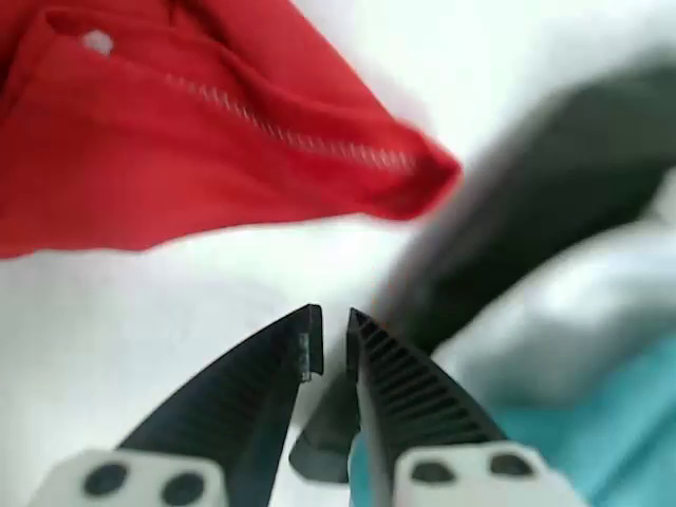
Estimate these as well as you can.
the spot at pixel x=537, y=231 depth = 117mm
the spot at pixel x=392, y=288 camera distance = 150mm
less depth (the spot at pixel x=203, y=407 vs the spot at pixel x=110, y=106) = The spot at pixel x=203, y=407
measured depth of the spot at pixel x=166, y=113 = 128mm
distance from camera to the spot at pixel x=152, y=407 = 178mm
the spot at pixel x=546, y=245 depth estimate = 116mm
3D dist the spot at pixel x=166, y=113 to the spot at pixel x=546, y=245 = 104mm
